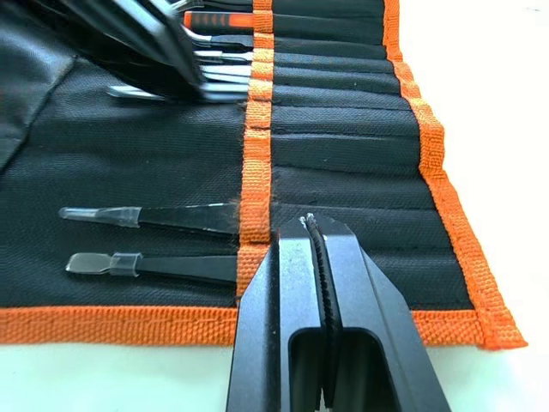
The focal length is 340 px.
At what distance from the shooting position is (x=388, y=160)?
0.420ft

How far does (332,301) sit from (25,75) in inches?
5.93

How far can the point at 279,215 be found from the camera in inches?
4.35

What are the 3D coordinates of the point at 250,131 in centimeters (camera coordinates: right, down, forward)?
(-0.9, -2.8, 13.2)

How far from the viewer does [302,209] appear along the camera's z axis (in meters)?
0.113

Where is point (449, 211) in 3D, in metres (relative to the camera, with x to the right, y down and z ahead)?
(0.062, 0.003, 0.118)

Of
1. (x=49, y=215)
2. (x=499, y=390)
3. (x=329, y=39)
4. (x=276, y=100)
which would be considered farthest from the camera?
(x=329, y=39)

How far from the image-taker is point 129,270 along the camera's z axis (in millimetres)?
99

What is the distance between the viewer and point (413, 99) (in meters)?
0.152

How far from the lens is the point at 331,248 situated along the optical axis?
0.072 metres

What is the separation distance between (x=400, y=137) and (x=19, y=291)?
0.138 m

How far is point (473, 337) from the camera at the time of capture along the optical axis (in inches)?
3.63

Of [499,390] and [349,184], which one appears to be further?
[349,184]

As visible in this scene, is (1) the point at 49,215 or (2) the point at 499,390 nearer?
(2) the point at 499,390

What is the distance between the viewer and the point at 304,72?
0.166 metres

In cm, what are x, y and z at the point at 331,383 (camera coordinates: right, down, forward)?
(1.1, 3.4, 6.3)

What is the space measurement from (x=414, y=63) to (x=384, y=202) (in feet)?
0.346

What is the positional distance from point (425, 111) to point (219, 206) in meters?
0.099

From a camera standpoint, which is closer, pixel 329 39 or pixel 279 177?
pixel 279 177

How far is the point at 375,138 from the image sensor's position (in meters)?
0.131

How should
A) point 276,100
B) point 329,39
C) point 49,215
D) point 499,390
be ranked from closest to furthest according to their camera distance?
point 499,390, point 49,215, point 276,100, point 329,39

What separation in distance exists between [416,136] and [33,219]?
0.465 feet

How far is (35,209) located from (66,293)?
1.35 inches
